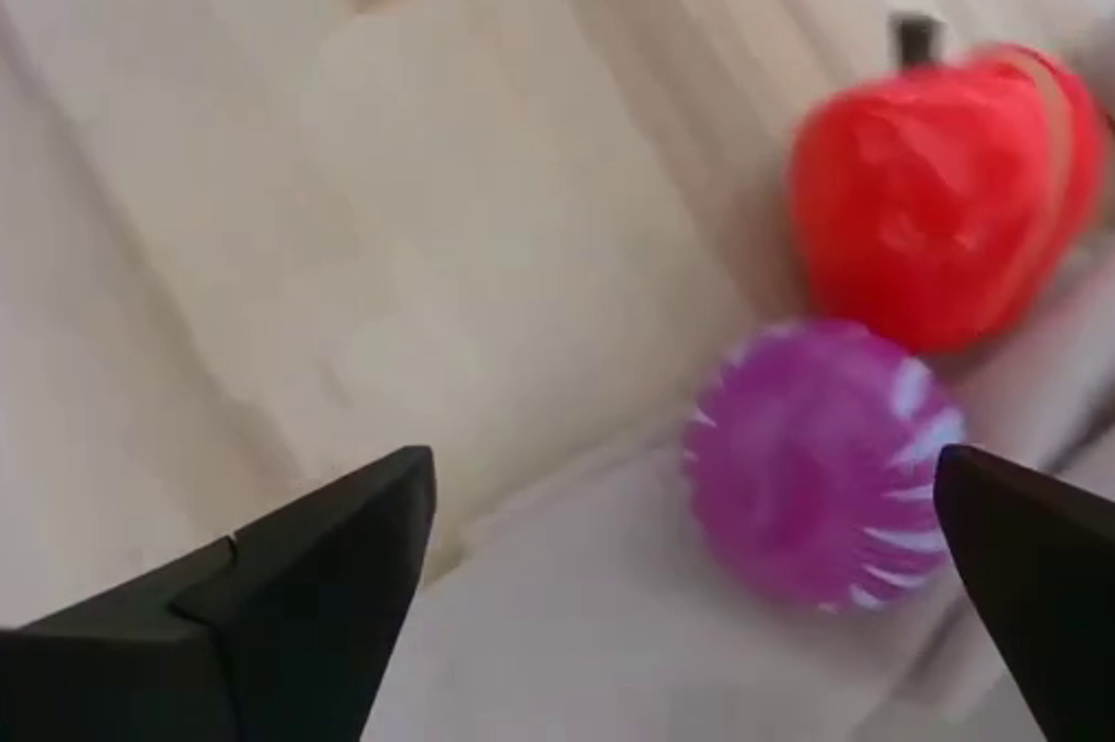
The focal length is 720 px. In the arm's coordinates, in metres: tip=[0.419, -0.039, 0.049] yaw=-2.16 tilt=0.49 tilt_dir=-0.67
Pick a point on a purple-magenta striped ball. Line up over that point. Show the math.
Purple-magenta striped ball: pixel (824, 462)
Spot straight below the gripper: (675, 466)
Error right in the image ≈ 0.024 m
Error up in the image ≈ 0.003 m
Image right, in the arm's axes = (cos(yaw), sin(yaw)) = (cos(-2.16), sin(-2.16)) = (-0.556, -0.831)
Image up, in the arm's axes = (-sin(yaw), cos(yaw)) = (0.831, -0.556)
Move = error right × image right + error up × image up = 0.024 × (-0.556, -0.831) + 0.003 × (0.831, -0.556) = (-0.011, -0.022) m
Target = tip + move = (0.419, -0.039) + (-0.011, -0.022) = (0.408, -0.061) m
Distance to move = √((-0.011)² + (-0.022)²) = 0.025 m
Already lined up (within 0.02 m)? 0.025 ≥ 0.02, so no
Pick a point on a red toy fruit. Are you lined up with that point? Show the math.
Red toy fruit: pixel (942, 165)
Spot straight below the gripper: (675, 466)
Error right in the image ≈ 0.047 m
Error up in the image ≈ 0.056 m
Image right, in the arm's axes = (cos(yaw), sin(yaw)) = (cos(-2.16), sin(-2.16)) = (-0.556, -0.831)
Image up, in the arm's axes = (-sin(yaw), cos(yaw)) = (0.831, -0.556)
Move = error right × image right + error up × image up = 0.047 × (-0.556, -0.831) + 0.056 × (0.831, -0.556) = (0.020, -0.070) m
Target = tip + move = (0.419, -0.039) + (0.020, -0.070) = (0.439, -0.109) m
Distance to move = √(0.020² + (-0.070)²) = 0.073 m
Lined up (within 0.02 m)? 0.073 ≥ 0.02, so no
